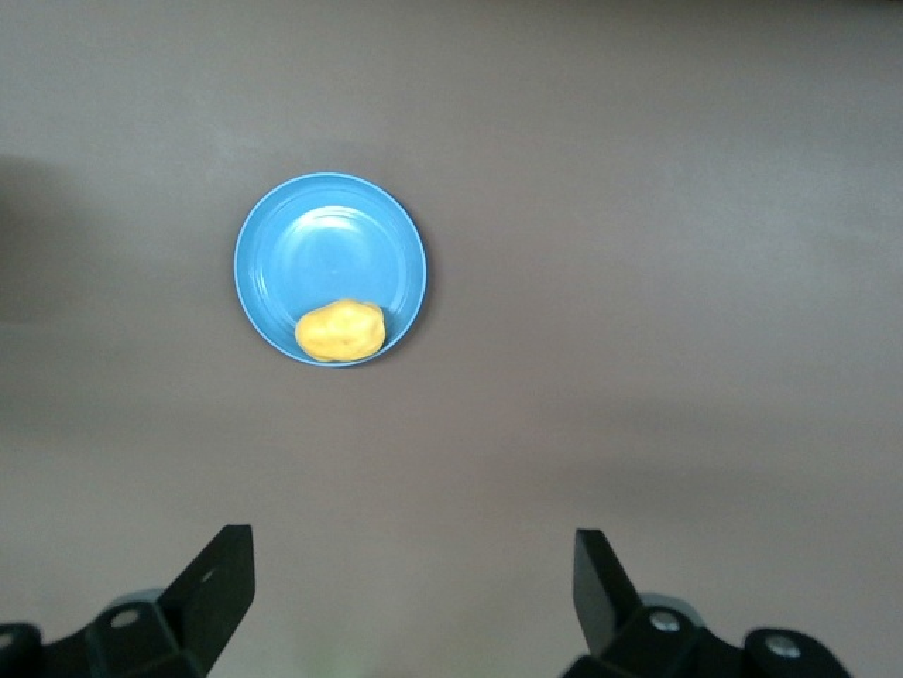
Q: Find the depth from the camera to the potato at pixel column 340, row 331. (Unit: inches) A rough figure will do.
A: 21 inches
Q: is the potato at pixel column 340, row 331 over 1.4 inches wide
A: yes
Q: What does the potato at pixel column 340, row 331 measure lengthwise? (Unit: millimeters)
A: 90 millimeters
